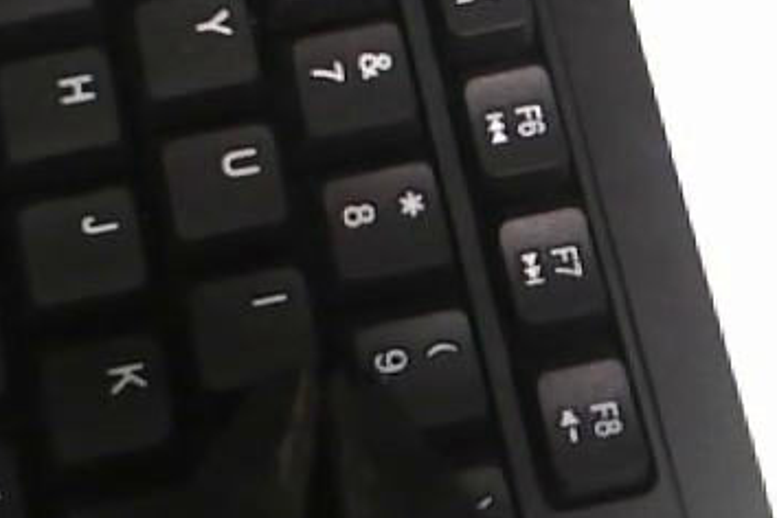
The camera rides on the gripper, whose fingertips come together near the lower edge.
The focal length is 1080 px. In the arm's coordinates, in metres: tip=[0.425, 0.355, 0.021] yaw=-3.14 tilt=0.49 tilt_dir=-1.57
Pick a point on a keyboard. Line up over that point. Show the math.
Keyboard: at (113, 71)
Where the gripper would land: (318, 491)
Error right in the picture ≈ -0.027 m
Error up in the picture ≈ 0.052 m
Picture right, in the arm's axes = (cos(yaw), sin(yaw)) = (cos(-3.14), sin(-3.14)) = (-1.000, -0.002)
Picture up, in the arm's axes = (-sin(yaw), cos(yaw)) = (0.002, -1.000)
Move = error right * picture right + error up * picture up = -0.027 * (-1.000, -0.002) + 0.052 * (0.002, -1.000) = (0.027, -0.052) m
Target = tip + move = (0.425, 0.355) + (0.027, -0.052) = (0.452, 0.303) m
Distance to move = sqrt(0.027^2 + (-0.052)^2) = 0.059 m
Lined up before moving (within 0.02 m)? 0.059 >= 0.02, so no
